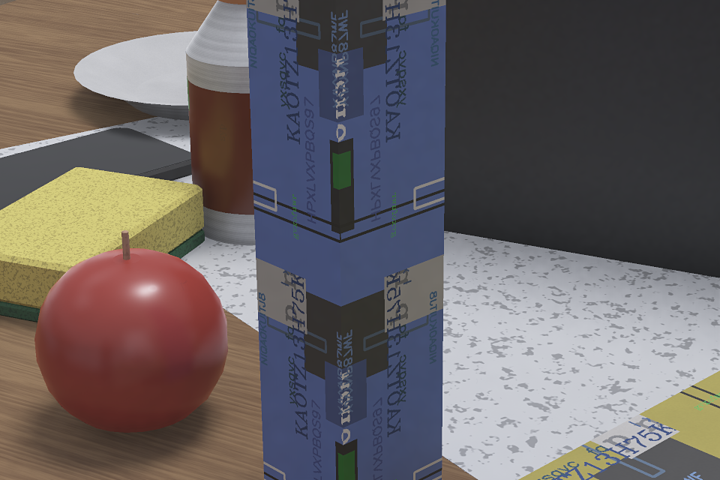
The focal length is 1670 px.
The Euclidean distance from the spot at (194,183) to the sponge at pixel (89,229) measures 7.6 centimeters.
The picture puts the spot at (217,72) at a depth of 73.2 centimeters.
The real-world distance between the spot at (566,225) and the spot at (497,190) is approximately 3.5 centimeters.
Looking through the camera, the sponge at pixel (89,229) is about 70.6 centimeters away.
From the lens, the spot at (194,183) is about 76.8 centimeters away.
